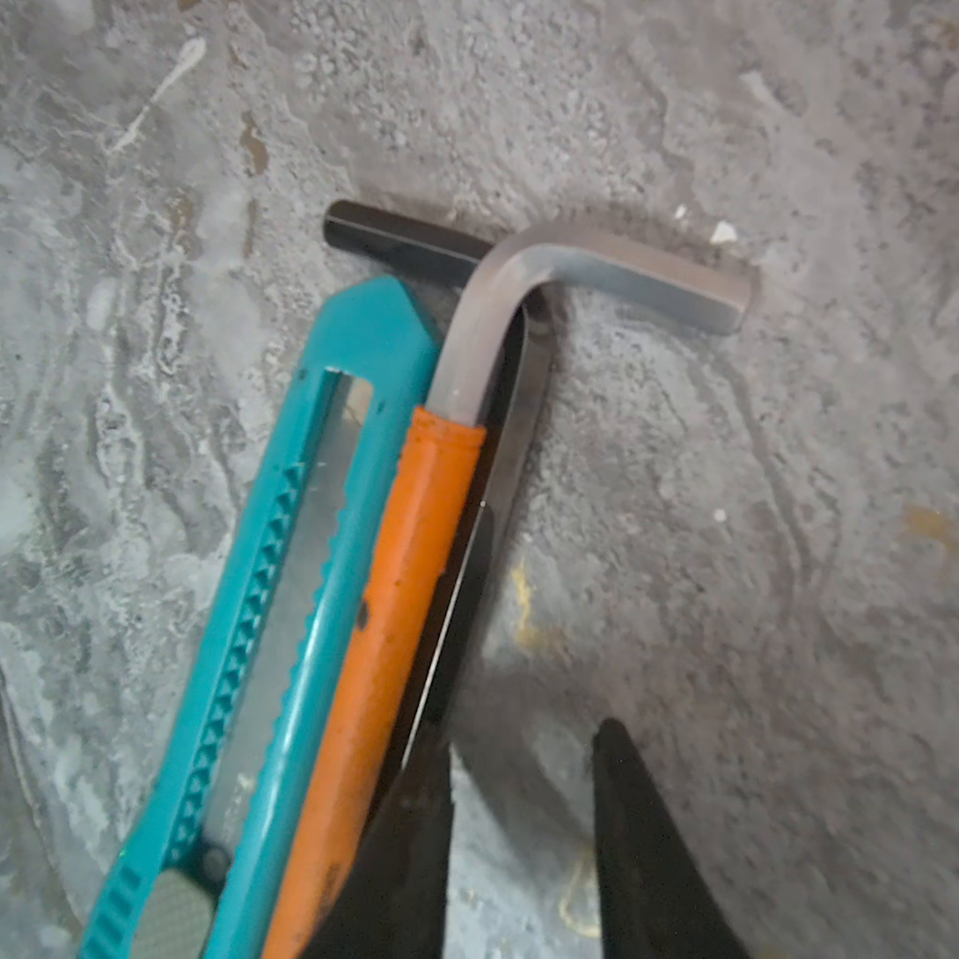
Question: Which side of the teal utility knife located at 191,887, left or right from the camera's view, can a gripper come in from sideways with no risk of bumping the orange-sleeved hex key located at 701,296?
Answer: left

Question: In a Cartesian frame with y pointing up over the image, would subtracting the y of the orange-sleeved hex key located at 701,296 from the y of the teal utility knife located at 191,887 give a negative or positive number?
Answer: negative

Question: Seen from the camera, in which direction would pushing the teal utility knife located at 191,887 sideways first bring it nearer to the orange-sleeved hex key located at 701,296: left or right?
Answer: right

